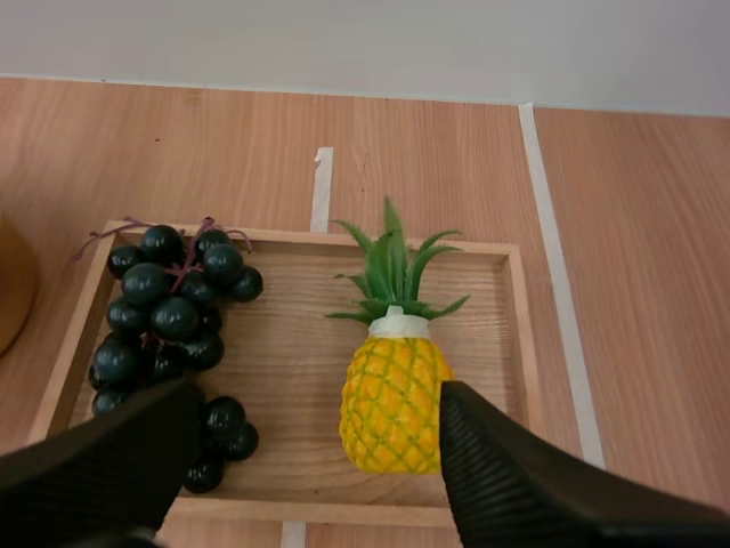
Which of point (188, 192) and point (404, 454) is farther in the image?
point (188, 192)

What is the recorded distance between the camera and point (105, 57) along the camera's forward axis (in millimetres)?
344

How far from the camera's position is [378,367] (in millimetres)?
204

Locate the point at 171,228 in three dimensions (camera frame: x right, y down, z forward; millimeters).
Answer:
(-109, -28, 246)

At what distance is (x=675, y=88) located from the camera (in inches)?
14.01

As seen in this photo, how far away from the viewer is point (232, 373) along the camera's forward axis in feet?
0.829

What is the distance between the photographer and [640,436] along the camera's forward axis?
25.4 centimetres

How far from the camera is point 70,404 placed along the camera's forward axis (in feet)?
0.777

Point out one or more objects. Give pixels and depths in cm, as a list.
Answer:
- wooden tray (485, 297): 28.1 cm
- yellow pineapple (394, 400): 19.5 cm

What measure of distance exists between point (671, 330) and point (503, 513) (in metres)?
0.273

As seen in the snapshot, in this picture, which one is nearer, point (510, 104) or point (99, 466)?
point (99, 466)

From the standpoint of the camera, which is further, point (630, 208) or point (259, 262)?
point (630, 208)

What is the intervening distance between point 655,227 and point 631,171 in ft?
0.171

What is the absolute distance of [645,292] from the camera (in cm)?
29.6

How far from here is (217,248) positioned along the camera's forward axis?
229mm

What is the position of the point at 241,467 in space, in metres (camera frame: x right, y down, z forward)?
(-0.067, 0.099, 0.231)

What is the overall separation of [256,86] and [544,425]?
33.1cm

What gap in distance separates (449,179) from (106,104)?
0.281m
